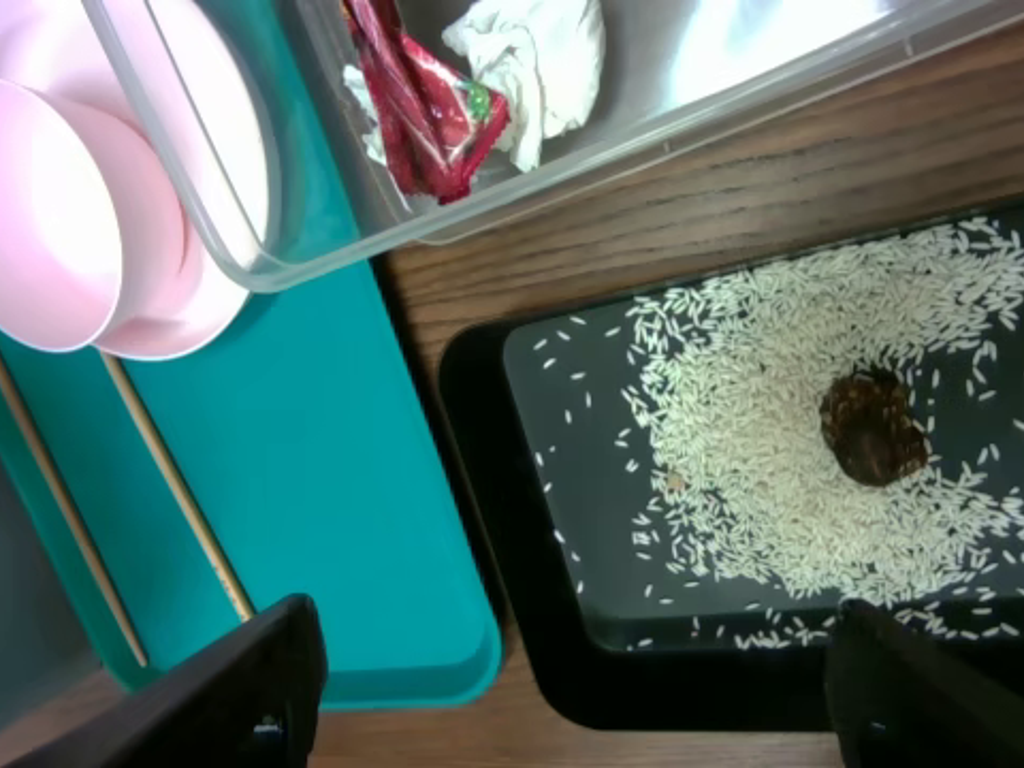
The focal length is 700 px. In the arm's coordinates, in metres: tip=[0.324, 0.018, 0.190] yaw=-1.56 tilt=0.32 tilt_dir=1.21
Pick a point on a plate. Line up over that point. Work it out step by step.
Plate: at (30, 43)
Where the gripper would land: (721, 323)
Gap right in the picture: about -0.331 m
Gap up in the picture: about 0.114 m
Picture right, in the arm's axes = (cos(yaw), sin(yaw)) = (cos(-1.56), sin(-1.56)) = (0.011, -1.000)
Picture up, in the arm's axes = (-sin(yaw), cos(yaw)) = (1.000, 0.011)
Move = gap right * picture right + gap up * picture up = -0.331 * (0.011, -1.000) + 0.114 * (1.000, 0.011) = (0.110, 0.332) m
Goal = tip + move = (0.324, 0.018) + (0.110, 0.332) = (0.434, 0.350) m
Length of the move = sqrt(0.110^2 + 0.332^2) = 0.350 m
Lined up before moving (within 0.02 m)? 0.350 >= 0.02, so no
